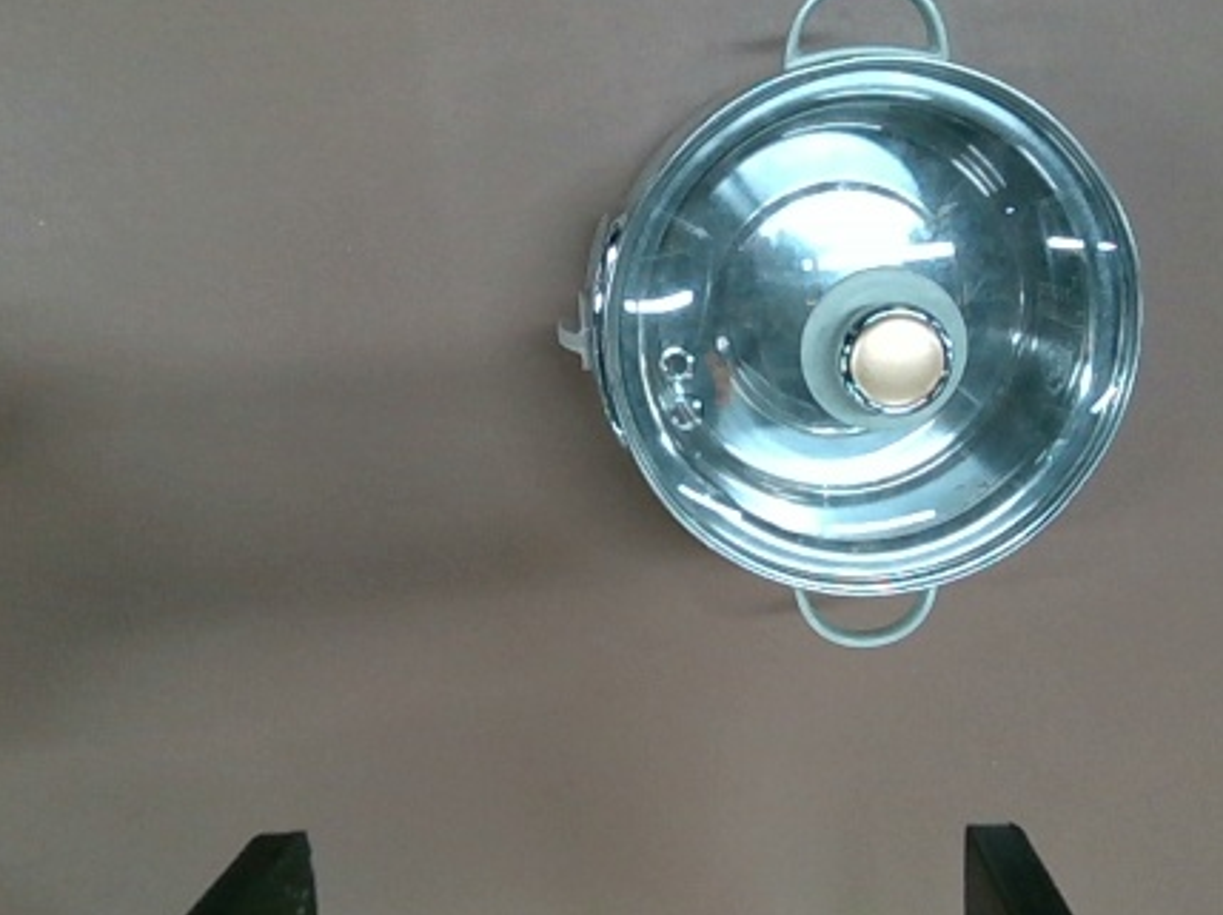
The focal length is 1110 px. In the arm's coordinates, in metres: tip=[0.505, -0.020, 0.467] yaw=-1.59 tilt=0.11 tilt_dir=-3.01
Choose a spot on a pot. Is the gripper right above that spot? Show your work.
Pot: at (856, 334)
Spot straight below the gripper: (669, 399)
Gap right in the picture: about 0.075 m
Gap up in the picture: about 0.038 m
Picture right, in the arm's axes = (cos(yaw), sin(yaw)) = (cos(-1.59), sin(-1.59)) = (-0.019, -1.000)
Picture up, in the arm's axes = (-sin(yaw), cos(yaw)) = (1.000, -0.019)
Move = gap right * picture right + gap up * picture up = 0.075 * (-0.019, -1.000) + 0.038 * (1.000, -0.019) = (0.037, -0.076) m
Target = tip + move = (0.505, -0.020) + (0.037, -0.076) = (0.542, -0.096) m
Length of the move = sqrt(0.037^2 + (-0.076)^2) = 0.085 m
Lined up (within 0.02 m)? 0.085 >= 0.02, so no
